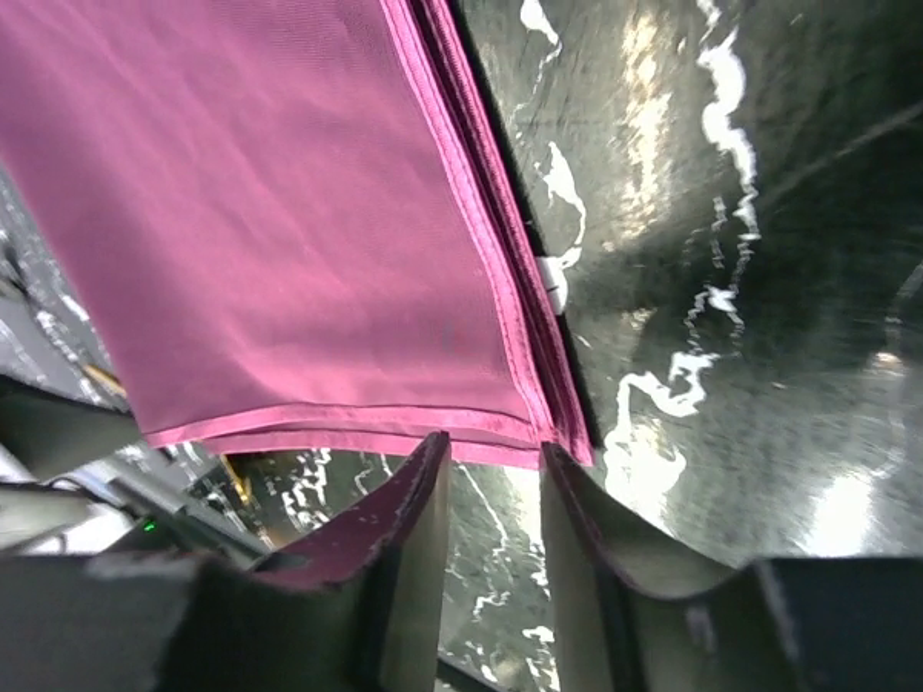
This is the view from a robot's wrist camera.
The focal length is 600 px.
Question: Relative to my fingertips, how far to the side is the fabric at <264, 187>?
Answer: 0.077 m left

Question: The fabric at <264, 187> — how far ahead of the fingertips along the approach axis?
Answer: ~0.098 m

